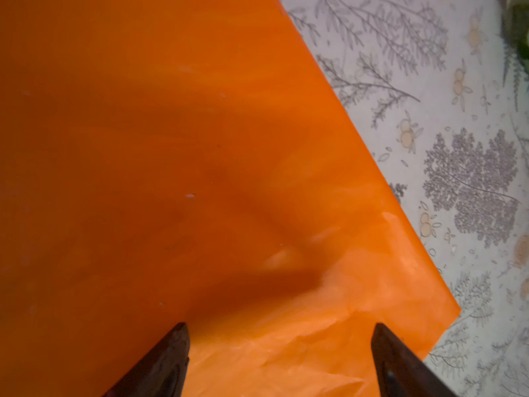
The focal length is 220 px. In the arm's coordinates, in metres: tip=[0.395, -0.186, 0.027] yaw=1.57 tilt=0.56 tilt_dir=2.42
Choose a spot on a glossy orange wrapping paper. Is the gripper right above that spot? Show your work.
Glossy orange wrapping paper: at (182, 191)
Spot straight below the gripper: (268, 318)
Gap right in the image ≈ -0.037 m
Gap up in the image ≈ 0.057 m
Image right, in the arm's axes = (cos(yaw), sin(yaw)) = (cos(1.57), sin(1.57)) = (0.001, 1.000)
Image up, in the arm's axes = (-sin(yaw), cos(yaw)) = (-1.000, 0.001)
Move = gap right × image right + gap up × image up = -0.037 × (0.001, 1.000) + 0.057 × (-1.000, 0.001) = (-0.057, -0.037) m
New position = tip + move = (0.395, -0.186) + (-0.057, -0.037) = (0.338, -0.223) m
Length of the move = √((-0.057)² + (-0.037)²) = 0.068 m
Lined up (within 0.02 m)? 0.068 ≥ 0.02, so no
